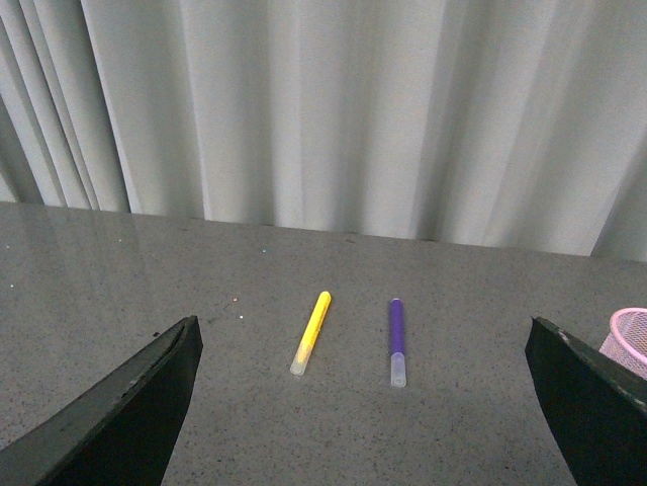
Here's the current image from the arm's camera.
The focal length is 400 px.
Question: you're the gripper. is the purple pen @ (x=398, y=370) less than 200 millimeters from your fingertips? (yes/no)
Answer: no

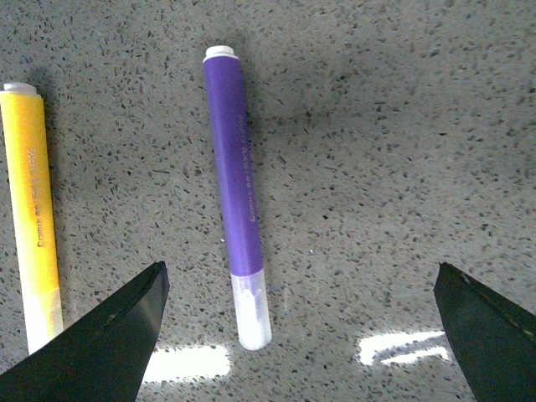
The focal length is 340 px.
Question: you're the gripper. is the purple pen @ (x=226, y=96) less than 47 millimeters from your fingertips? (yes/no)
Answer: no

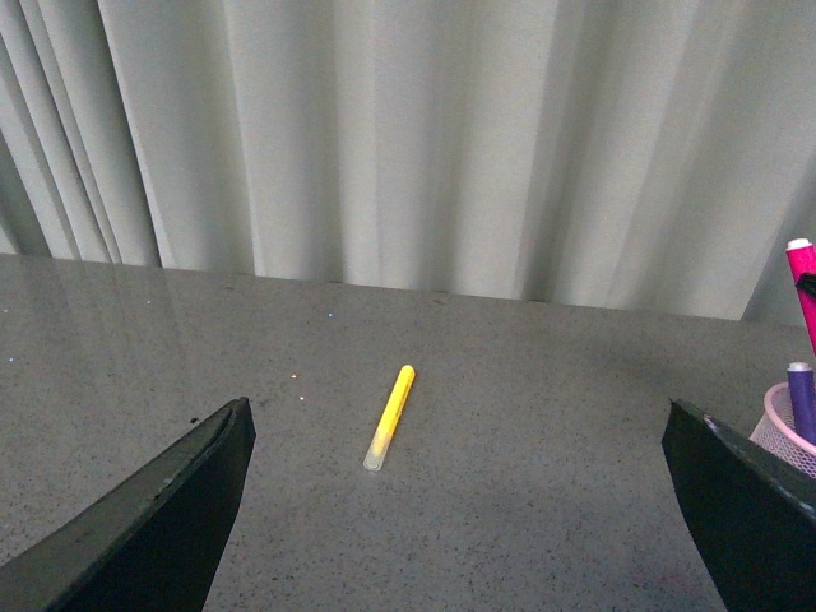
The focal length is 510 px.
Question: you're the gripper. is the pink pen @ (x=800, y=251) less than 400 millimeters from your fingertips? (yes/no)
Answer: yes

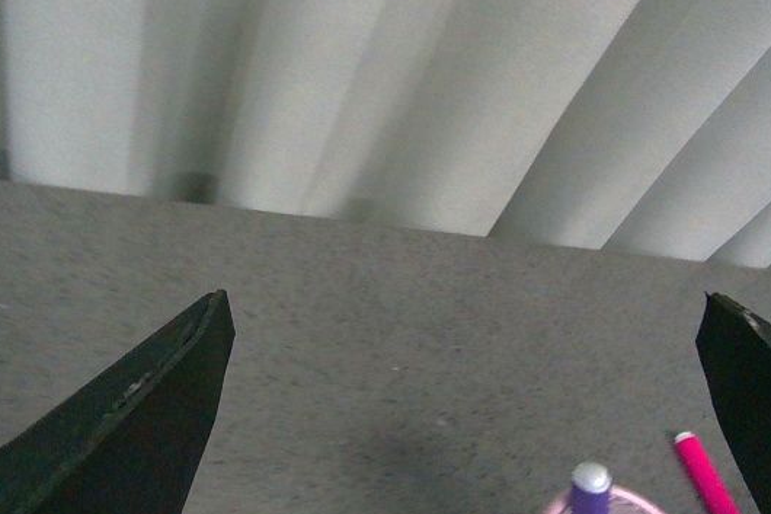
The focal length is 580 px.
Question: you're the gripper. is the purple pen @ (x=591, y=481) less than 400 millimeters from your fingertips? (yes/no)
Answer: yes

